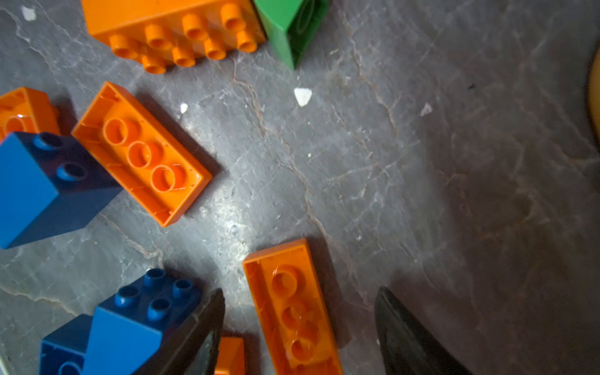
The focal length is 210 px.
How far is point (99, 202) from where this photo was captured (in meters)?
0.11

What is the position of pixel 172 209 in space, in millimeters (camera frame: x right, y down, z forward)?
(-65, 13, 110)

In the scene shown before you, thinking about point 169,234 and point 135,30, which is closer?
point 135,30

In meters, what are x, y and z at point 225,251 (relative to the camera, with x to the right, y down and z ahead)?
(-0.039, 0.036, 0.116)

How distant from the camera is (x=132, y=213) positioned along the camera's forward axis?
12.0 centimetres

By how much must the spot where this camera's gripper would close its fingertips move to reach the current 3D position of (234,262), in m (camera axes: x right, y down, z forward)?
(-0.033, -0.009, 0.022)

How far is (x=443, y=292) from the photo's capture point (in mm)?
106

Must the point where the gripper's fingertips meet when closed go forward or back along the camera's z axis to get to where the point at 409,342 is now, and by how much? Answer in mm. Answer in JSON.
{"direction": "back", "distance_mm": 33}

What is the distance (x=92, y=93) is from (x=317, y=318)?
166 millimetres

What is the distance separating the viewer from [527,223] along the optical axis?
100mm

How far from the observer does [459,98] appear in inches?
3.89

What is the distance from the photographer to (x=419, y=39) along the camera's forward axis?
9.9cm

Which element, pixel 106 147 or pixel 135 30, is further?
pixel 106 147

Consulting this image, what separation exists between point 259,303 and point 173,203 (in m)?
0.07

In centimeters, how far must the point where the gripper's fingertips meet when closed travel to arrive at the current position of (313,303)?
1.6

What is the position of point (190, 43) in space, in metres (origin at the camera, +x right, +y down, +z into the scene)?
(-0.048, -0.059, 0.096)

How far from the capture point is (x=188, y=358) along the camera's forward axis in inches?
2.63

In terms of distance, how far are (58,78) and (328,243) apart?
6.81 inches

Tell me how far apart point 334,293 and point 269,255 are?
0.138 feet

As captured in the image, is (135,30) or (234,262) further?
(234,262)

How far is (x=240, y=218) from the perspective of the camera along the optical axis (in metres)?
0.11

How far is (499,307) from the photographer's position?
10.4 centimetres

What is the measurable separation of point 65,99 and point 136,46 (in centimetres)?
6.9

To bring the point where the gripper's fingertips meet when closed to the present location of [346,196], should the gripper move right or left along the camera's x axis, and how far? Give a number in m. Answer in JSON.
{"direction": "right", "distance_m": 0.027}

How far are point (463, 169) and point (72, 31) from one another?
0.22 metres
